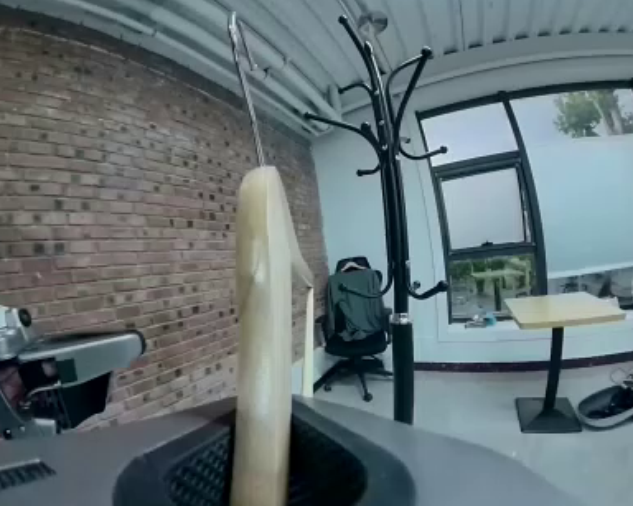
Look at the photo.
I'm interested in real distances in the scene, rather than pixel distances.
Question: How far would I have to move to get from point [162, 229] to point [398, 60] in a straight line?
Answer: 8.0 ft

Question: Find the real distance, not the image one, between point [221, 215] and point [483, 162].
Answer: 7.7 ft

Question: i need the depth for point [429, 379]
Answer: 6.6 ft

